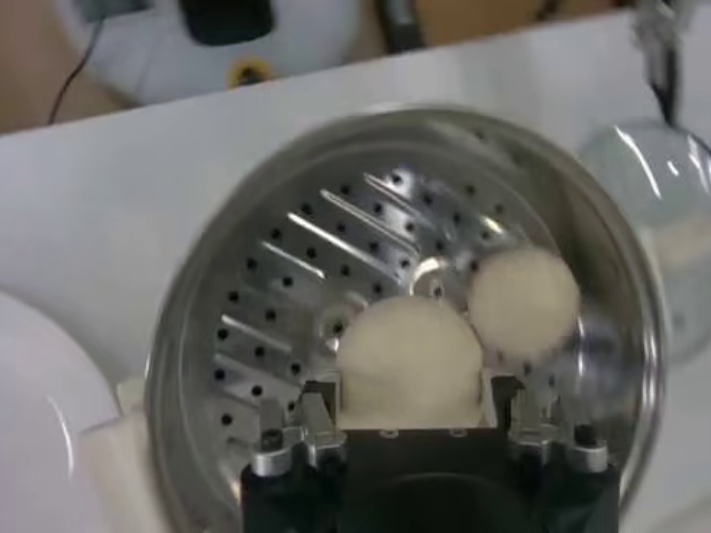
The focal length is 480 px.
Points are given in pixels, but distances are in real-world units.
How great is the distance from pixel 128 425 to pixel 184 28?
0.86m

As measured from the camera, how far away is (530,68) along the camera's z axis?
0.51 metres

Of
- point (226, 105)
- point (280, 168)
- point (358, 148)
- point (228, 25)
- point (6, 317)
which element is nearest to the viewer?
point (280, 168)

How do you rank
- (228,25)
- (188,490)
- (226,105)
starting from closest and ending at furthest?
(188,490) < (226,105) < (228,25)

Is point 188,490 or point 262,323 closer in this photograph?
point 188,490

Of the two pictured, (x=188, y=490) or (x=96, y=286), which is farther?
(x=96, y=286)

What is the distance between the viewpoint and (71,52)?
1083 mm

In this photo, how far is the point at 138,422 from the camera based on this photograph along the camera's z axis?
9.45 inches

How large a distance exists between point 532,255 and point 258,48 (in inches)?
31.69

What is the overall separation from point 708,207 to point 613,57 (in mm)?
221

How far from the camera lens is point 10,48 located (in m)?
1.06

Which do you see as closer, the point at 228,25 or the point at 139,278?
the point at 139,278

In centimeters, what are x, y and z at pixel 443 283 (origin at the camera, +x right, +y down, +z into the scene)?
(6.2, 1.2, 32.9)

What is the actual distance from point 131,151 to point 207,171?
0.207 feet

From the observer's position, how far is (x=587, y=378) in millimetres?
344

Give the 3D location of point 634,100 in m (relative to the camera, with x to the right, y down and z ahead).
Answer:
(0.327, -0.194, 0.535)

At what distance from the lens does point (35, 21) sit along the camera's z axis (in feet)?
3.50

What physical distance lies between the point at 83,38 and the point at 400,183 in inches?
32.28

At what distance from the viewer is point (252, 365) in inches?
11.92

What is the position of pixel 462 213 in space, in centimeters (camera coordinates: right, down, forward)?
(7.6, -3.7, 33.1)

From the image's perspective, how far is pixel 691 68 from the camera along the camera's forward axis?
0.55 meters

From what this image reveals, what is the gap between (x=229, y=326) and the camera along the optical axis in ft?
0.98

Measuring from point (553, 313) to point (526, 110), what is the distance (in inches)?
11.43
